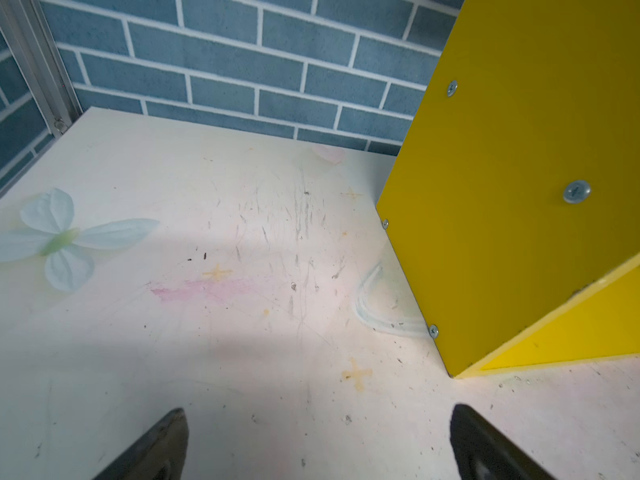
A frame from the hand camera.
The range from the camera to the spot at (x=267, y=421) is 16 cm.
The spot at (x=474, y=27) appears at a camera distance of 21 cm.
Of the spot at (x=592, y=74) and the spot at (x=454, y=97), the shallower in depth is the spot at (x=592, y=74).
The spot at (x=349, y=57) sits 39 cm from the camera.
Between the spot at (x=247, y=51) and the spot at (x=448, y=130), the one that lies farther from the camera is the spot at (x=247, y=51).
